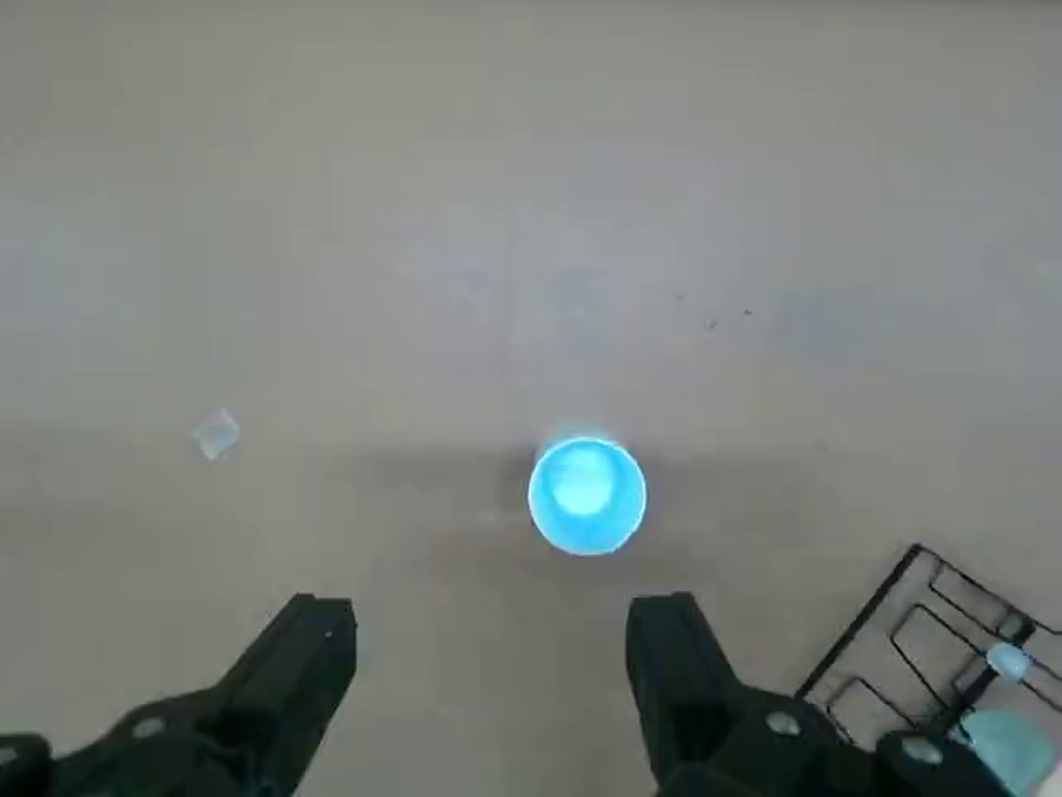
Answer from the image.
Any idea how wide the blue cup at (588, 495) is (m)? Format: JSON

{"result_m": 0.096}

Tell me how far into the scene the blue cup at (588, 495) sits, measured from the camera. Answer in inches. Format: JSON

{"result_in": 22.0}

